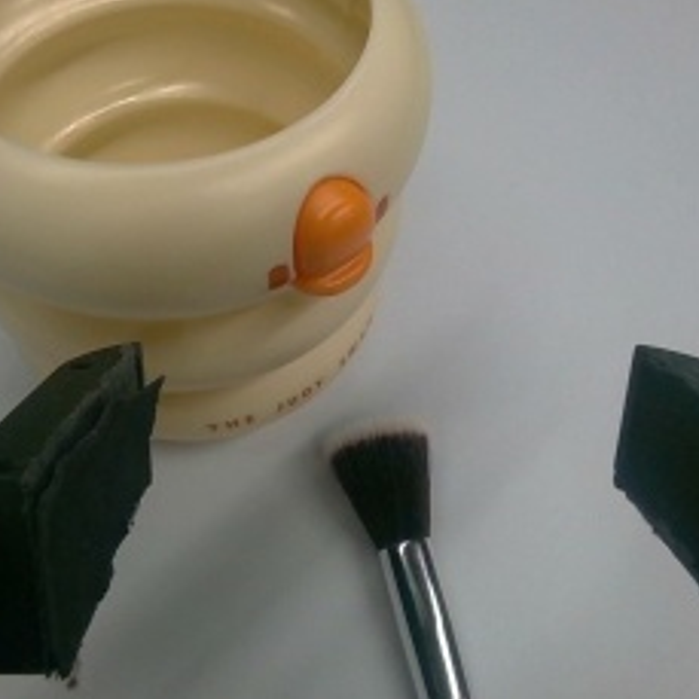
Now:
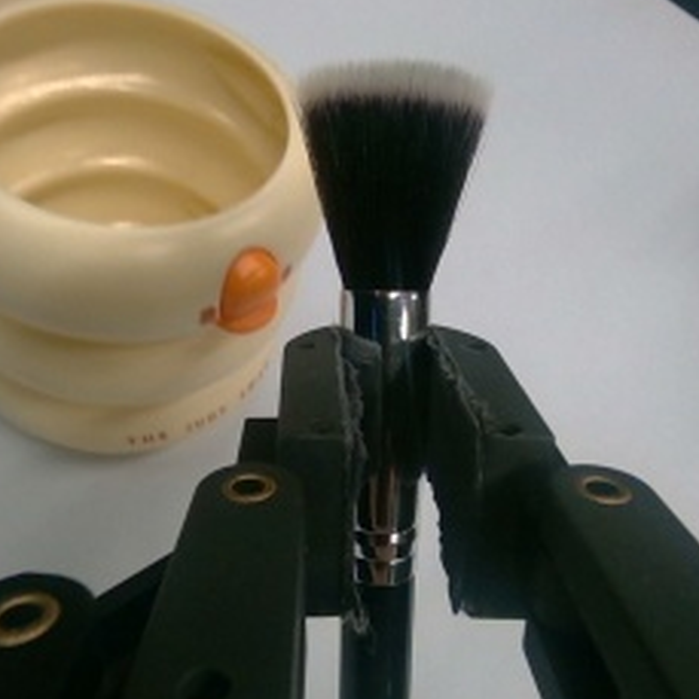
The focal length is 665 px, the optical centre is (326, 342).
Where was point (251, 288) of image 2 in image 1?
[335, 232]
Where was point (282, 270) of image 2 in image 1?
[376, 203]
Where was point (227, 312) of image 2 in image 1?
[305, 269]
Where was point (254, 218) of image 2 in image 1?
[331, 134]
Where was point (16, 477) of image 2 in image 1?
hidden
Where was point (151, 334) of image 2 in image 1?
[207, 306]
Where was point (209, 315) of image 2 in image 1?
[281, 275]
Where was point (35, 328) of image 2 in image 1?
[65, 310]
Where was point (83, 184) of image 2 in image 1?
[137, 123]
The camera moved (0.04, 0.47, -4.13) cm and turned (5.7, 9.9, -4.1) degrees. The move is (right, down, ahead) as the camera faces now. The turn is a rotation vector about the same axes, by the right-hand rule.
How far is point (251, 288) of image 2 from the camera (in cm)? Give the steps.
Match in image 1: (335, 232)
Lens distortion: small
Without the rotation = (335, 232) rotated by (-5.7, -9.9, 4.1) degrees = (225, 295)
Disparity in x = 225 - 251 = -26 px
Pixels from centre = 225 - 326 = -101 px
Depth = (focal length * move right - pixels from centre * move ahead) / disparity = (665 * 0.04 - (-101) * (-4.13)) / (-26) = (26.6 - 417.13) / (-26) = -390.53 / (-26) = 15.0 cm
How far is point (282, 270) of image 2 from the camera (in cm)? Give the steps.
Match in image 1: (376, 203)
Lens distortion: small
Without the rotation = (376, 203) rotated by (-5.7, -9.9, 4.1) degrees = (268, 271)
Disparity in x = 268 - 282 = -14 px
Pixels from centre = 268 - 326 = -58 px
Depth = (focal length * move right - pixels from centre * move ahead) / disparity = (665 * 0.04 - (-58) * (-4.13)) / (-14) = (26.6 - 239.54) / (-14) = -212.94 / (-14) = 15.2 cm
